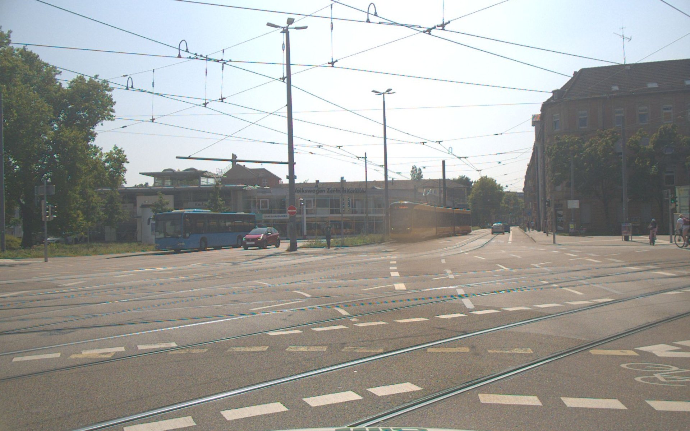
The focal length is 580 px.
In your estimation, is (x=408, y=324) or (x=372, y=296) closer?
(x=408, y=324)

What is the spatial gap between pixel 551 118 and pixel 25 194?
58.6 m

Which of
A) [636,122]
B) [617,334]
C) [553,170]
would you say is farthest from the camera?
[636,122]

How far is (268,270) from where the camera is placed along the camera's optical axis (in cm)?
2045

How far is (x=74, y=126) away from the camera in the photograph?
2437 inches

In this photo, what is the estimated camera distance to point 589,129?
69635 millimetres

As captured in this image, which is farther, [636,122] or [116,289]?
[636,122]

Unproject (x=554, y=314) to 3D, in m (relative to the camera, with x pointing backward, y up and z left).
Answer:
(-9.12, -1.54, -3.20)

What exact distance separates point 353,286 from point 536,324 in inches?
258

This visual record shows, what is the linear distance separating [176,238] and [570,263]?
98.0ft

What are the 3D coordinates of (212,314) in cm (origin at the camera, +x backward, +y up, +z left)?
(-1009, -171, 240)

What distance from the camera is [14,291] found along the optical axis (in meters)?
15.4

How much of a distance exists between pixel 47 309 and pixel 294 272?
8.77 metres

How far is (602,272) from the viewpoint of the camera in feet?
53.9

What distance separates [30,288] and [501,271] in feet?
43.9

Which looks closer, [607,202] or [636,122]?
[607,202]

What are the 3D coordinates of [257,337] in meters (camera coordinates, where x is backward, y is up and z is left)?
(-7.82, -1.61, 1.26)

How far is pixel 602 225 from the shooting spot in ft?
226

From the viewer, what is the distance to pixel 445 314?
948 cm

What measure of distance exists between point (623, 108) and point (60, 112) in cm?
6247

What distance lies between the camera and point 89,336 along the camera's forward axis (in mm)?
8240

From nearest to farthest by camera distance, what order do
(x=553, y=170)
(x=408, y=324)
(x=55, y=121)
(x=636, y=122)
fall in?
1. (x=408, y=324)
2. (x=55, y=121)
3. (x=553, y=170)
4. (x=636, y=122)

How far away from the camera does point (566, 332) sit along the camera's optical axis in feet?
25.0
